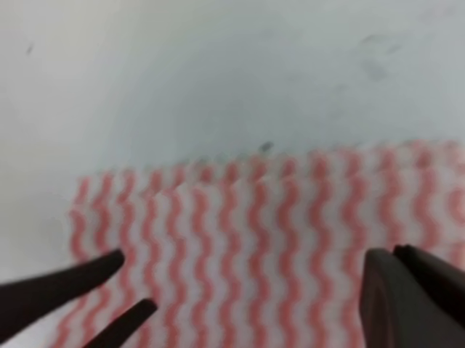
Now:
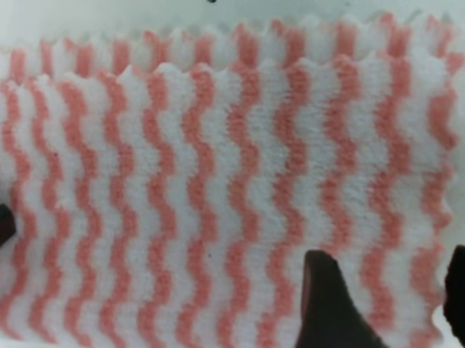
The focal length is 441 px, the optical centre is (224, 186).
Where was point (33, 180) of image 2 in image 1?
[147, 269]
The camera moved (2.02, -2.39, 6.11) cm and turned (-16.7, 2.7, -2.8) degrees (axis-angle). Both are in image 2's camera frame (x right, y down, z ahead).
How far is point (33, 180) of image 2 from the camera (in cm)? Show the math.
Same point in image 1: (147, 269)
Lens distortion: small
Corrected for the turn = (147, 269) rotated by (16.7, -2.7, 2.8) degrees = (125, 135)
Shift in x = 125 - 33 = 92 px
Pixels from centre = 125 - 224 = -99 px
Depth = (focal length * move right - pixels from centre * move ahead) / shift = (441 * 2.02 - (-99) * 6.11) / 92 = (890.82 - (-604.89)) / 92 = 1495.71 / 92 = 16.3 cm
